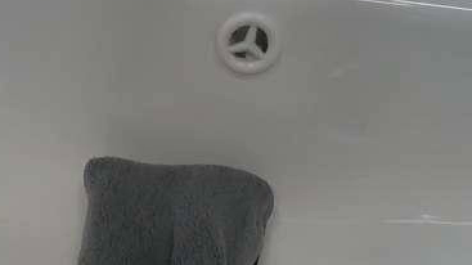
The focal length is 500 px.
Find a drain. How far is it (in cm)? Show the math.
Location: (246, 37)
Edge pixels: (216, 43), (278, 43)
Size in pixels = 278 - 216 = 62 px
True size ~ 2.8 cm
Depth = focal length * true size / size in pixels = 500 * 2.8 / 62 = 22.6 cm
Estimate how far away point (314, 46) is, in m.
0.22
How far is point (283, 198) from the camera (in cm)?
26.3
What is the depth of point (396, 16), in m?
0.21
